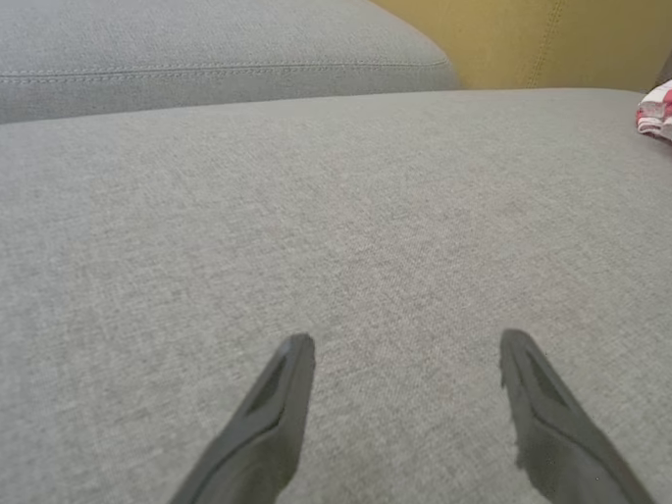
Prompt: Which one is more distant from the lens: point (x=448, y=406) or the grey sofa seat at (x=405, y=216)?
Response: The grey sofa seat at (x=405, y=216).

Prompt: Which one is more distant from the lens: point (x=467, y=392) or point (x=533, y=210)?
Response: Point (x=533, y=210).

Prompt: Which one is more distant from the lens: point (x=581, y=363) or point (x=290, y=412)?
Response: Point (x=581, y=363).

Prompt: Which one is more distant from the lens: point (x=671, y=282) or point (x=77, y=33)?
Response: Point (x=77, y=33).

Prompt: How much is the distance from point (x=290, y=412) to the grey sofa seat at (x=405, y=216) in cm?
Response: 12.1 cm.

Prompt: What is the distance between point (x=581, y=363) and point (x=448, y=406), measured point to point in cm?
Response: 4.9 cm.

